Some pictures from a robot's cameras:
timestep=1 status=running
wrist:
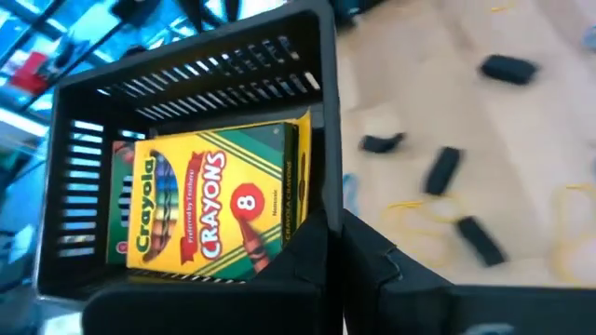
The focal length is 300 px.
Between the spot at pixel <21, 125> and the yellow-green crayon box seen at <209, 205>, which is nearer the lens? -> the yellow-green crayon box seen at <209, 205>
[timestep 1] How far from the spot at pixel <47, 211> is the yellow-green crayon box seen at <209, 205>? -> 9.8cm
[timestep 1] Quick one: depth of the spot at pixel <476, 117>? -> 34.2cm
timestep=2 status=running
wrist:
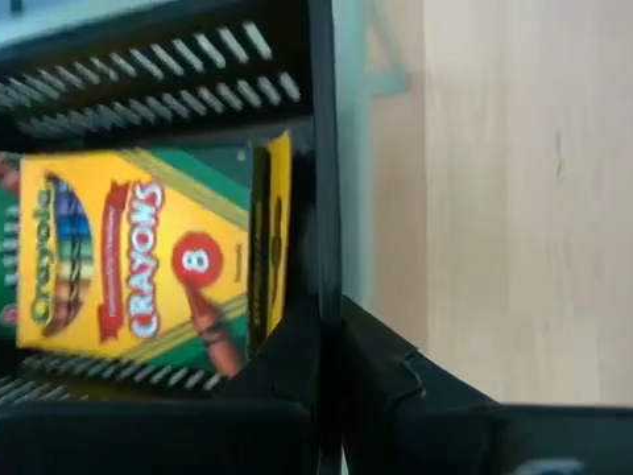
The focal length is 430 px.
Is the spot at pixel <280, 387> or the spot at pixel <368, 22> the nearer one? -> the spot at pixel <280, 387>
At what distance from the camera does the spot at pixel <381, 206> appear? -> 29.2cm
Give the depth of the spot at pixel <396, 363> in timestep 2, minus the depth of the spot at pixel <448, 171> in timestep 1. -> -25.1cm
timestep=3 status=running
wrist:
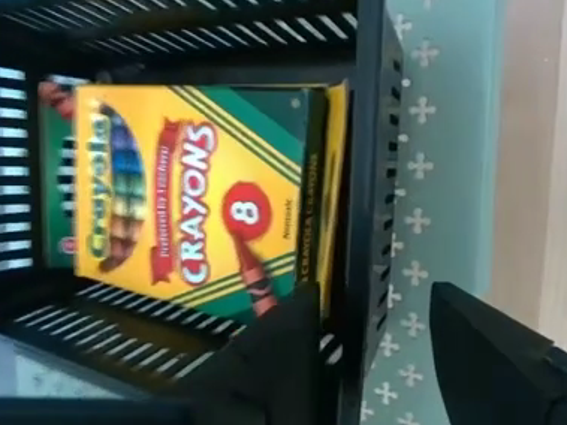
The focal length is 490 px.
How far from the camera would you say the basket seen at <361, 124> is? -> 9.2cm
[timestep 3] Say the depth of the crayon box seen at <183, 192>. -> 15.8cm
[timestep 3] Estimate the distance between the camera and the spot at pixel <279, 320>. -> 8.3cm
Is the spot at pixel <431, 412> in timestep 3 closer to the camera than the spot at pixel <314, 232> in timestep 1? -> nope
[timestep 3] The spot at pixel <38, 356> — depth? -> 16.0cm
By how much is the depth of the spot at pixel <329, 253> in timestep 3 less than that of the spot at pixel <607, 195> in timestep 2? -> 13.1cm
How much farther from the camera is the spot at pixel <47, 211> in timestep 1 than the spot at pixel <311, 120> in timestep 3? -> 3.7cm
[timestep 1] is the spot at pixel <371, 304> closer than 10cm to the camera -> yep
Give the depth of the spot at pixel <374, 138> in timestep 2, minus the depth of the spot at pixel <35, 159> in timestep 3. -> 9.9cm
